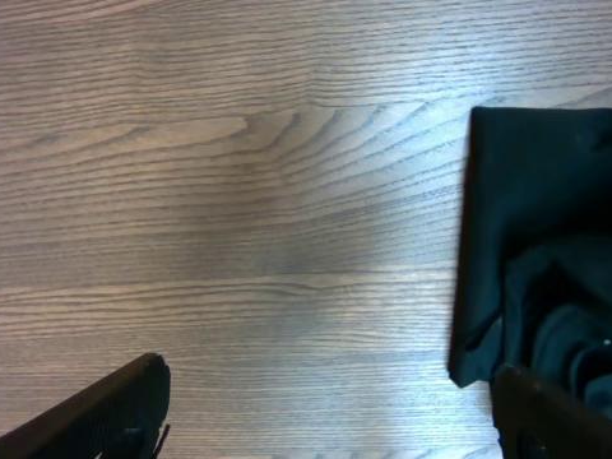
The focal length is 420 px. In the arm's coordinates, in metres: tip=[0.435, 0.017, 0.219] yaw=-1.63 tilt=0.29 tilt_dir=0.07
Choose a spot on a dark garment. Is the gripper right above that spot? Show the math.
Dark garment: at (601, 268)
Where the gripper would land: (345, 226)
Error right in the image ≈ 0.185 m
Error up in the image ≈ -0.025 m
Image right, in the arm's axes = (cos(yaw), sin(yaw)) = (cos(-1.63), sin(-1.63)) = (-0.059, -0.998)
Image up, in the arm's axes = (-sin(yaw), cos(yaw)) = (0.998, -0.059)
Move = error right * image right + error up * image up = 0.185 * (-0.059, -0.998) + (-0.025) * (0.998, -0.059) = (-0.036, -0.183) m
New position = tip + move = (0.435, 0.017) + (-0.036, -0.183) = (0.399, -0.166) m
Distance to move = sqrt((-0.036)^2 + (-0.183)^2) = 0.187 m
Lined up (within 0.02 m)? 0.187 >= 0.02, so no
